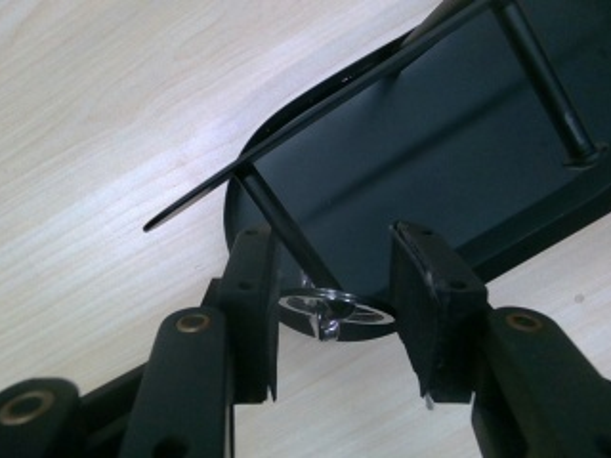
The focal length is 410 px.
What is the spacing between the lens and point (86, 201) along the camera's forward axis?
0.270m

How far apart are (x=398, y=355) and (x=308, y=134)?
16.2 centimetres

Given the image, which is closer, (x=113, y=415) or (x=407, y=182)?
(x=113, y=415)

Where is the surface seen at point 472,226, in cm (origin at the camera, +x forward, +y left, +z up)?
(27.7, -11.1, 0.2)

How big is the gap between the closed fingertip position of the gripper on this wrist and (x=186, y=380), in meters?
0.063

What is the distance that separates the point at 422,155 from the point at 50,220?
25.0 centimetres

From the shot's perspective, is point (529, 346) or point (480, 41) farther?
point (480, 41)

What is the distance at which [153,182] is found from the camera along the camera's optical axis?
269mm

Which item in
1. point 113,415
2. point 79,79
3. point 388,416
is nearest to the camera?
point 113,415

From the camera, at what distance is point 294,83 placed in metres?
0.265

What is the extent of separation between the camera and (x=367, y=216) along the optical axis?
274 mm

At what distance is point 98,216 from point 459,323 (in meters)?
0.258

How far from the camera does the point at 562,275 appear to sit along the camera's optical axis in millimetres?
283

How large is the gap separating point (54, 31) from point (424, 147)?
248mm

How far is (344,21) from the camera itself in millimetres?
261

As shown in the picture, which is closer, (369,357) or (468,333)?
(468,333)

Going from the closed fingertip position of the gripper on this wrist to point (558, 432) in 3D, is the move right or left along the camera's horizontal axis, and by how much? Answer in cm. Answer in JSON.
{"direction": "right", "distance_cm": 2.2}

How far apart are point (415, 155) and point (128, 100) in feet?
0.620

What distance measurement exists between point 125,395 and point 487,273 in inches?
10.16

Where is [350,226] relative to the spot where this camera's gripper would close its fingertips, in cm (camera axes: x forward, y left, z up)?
(16.2, -2.2, 0.8)

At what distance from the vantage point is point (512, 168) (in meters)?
0.273

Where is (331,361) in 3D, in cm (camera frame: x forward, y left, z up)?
(28.5, -1.8, -9.1)

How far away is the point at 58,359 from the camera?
11.04 inches

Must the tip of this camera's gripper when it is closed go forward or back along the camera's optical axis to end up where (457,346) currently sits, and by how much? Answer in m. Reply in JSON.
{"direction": "back", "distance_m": 0.037}

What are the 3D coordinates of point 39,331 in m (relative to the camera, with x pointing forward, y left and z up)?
(0.278, 0.184, -0.070)

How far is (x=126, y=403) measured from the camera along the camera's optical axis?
6.5 cm

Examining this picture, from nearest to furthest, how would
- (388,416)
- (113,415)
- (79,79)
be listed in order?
(113,415)
(79,79)
(388,416)
